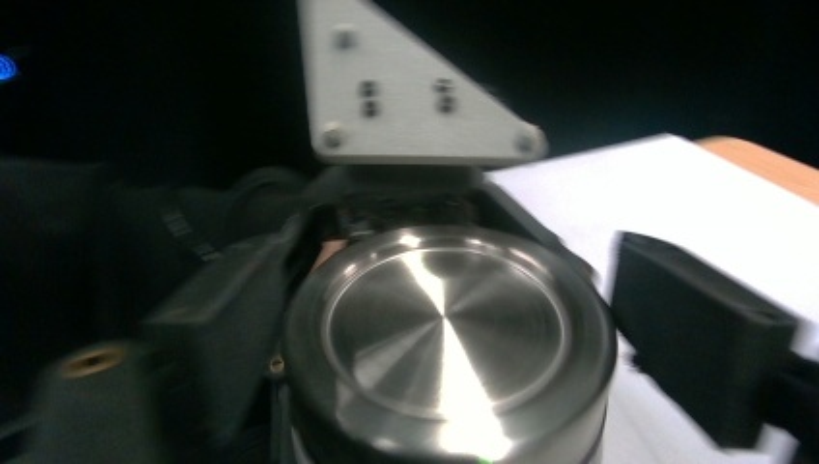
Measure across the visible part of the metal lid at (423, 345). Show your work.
Actual span ~ 5.9 cm
Endpoints: (286, 345), (613, 345)
Span in the image = 613 - 286 = 327 px
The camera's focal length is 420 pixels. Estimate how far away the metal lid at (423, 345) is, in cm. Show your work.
Distance from the camera = focal length * actual span / span in the image = 420 * 5.9 / 327 = 7.6 cm
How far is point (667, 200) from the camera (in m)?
0.463
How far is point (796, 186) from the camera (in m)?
0.473
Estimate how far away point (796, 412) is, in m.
0.063
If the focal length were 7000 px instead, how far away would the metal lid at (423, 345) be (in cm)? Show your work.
Distance from the camera = focal length * actual span / span in the image = 7000 * 5.9 / 327 = 126.3 cm
